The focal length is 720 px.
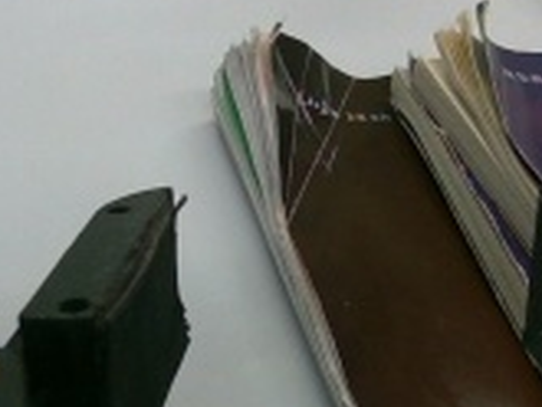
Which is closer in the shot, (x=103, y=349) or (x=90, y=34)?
(x=103, y=349)

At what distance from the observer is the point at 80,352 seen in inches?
2.70

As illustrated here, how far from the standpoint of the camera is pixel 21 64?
0.22 meters

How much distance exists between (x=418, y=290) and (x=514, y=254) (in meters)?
0.02

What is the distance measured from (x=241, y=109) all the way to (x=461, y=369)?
0.259ft

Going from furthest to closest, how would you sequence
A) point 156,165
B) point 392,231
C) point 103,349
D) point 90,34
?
point 90,34, point 156,165, point 392,231, point 103,349

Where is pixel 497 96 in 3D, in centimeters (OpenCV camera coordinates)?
(5.1, -2.4, 15.7)

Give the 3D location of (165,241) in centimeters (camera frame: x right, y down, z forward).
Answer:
(-1.3, 0.5, 8.9)

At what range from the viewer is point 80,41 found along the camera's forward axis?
229mm

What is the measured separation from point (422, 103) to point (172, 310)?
0.366 ft

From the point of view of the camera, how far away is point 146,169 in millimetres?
185

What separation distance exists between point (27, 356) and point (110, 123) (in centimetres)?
13.6

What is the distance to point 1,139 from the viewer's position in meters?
0.19

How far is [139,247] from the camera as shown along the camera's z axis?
0.272 ft

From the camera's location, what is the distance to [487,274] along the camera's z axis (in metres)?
0.15

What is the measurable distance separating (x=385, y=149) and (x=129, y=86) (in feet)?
0.26

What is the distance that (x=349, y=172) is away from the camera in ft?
0.57

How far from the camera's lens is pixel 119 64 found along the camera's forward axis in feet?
0.72

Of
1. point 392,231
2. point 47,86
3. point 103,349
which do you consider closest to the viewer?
point 103,349

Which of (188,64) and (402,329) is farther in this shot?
(188,64)

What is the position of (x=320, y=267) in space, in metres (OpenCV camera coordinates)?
(0.010, 0.013, 0.149)

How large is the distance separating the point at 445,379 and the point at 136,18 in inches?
6.41

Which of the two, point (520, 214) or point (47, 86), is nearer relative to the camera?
point (520, 214)
